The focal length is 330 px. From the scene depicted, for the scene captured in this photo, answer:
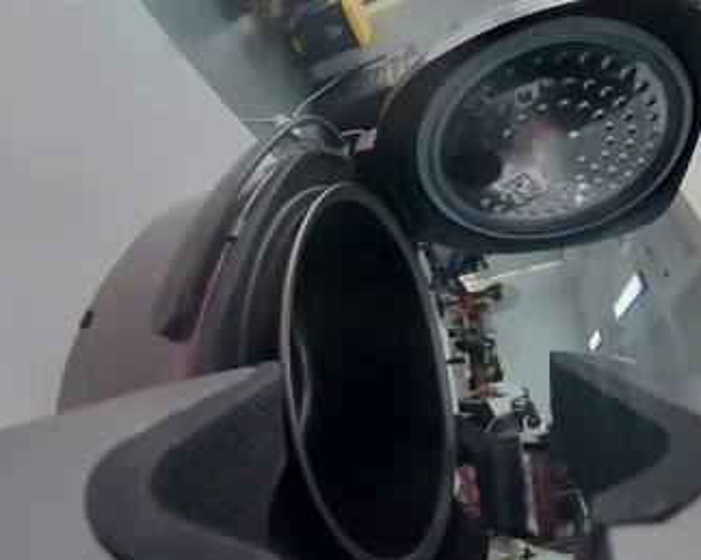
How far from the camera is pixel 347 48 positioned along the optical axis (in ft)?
6.43

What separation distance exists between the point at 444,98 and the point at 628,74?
0.13 meters

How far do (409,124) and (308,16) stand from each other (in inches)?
89.71

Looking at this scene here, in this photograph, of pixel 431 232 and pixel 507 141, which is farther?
pixel 431 232

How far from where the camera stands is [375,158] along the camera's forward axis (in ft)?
0.78

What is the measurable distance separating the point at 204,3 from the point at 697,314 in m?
4.17

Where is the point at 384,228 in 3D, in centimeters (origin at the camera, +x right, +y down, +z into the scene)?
(2.7, -4.1, 26.2)

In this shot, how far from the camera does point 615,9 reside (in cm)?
10.1

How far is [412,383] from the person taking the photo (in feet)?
1.07

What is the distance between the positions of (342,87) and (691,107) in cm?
226.8

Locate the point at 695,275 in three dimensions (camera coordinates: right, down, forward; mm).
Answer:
(2512, 134, 1643)

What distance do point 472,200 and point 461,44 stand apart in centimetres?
15.0

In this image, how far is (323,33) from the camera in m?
1.86

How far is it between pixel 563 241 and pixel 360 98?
77.26 inches

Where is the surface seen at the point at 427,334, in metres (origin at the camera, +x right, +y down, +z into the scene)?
(0.074, 0.055, 0.322)

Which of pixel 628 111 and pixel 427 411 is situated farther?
pixel 427 411

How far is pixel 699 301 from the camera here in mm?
1814

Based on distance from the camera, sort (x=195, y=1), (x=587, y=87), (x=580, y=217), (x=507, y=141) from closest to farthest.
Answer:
(x=587, y=87)
(x=507, y=141)
(x=580, y=217)
(x=195, y=1)

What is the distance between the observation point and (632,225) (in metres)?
0.26

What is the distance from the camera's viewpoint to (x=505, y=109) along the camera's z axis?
19.1cm

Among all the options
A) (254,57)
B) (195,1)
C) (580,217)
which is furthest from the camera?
(254,57)

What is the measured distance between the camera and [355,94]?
1.93m

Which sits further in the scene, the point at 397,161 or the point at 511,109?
the point at 397,161
